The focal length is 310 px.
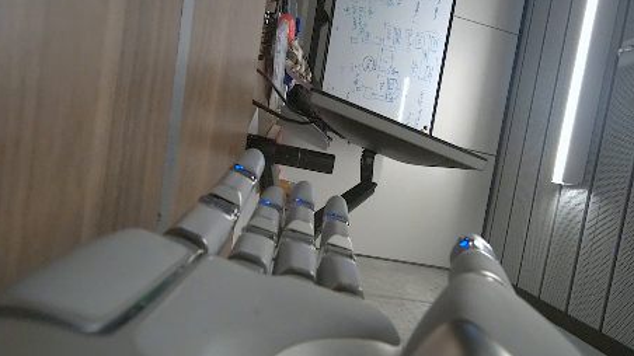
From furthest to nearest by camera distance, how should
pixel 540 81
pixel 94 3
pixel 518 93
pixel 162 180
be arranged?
pixel 518 93 → pixel 540 81 → pixel 162 180 → pixel 94 3

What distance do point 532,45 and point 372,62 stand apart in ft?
3.958

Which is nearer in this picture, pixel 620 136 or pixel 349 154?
pixel 620 136

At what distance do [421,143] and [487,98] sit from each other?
2.088 metres

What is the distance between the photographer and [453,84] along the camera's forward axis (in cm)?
228.1

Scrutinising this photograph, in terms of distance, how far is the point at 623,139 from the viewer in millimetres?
1321

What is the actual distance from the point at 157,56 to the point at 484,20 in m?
2.666

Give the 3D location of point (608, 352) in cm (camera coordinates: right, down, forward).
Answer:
(133.0, 73.6, 120.5)

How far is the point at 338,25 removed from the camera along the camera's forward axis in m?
2.001

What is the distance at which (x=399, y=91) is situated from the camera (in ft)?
6.629

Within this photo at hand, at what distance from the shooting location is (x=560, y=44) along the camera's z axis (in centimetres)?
184.6

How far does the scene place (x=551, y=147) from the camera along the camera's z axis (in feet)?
5.755

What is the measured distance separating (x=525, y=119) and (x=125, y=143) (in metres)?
2.452

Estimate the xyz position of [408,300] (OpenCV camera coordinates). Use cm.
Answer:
(48.9, 59.8, 154.7)

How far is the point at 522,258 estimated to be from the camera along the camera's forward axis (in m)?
1.837

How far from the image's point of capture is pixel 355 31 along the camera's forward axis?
2.003m

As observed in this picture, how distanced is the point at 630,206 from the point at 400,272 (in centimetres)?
126.1

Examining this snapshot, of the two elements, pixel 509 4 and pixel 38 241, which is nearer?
pixel 38 241

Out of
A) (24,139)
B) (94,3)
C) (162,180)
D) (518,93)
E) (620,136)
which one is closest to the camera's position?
(24,139)

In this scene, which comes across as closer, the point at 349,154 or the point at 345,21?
the point at 345,21

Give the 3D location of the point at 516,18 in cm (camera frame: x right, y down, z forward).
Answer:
(153.2, -112.1, 226.2)

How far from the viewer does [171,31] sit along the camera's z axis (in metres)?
0.235
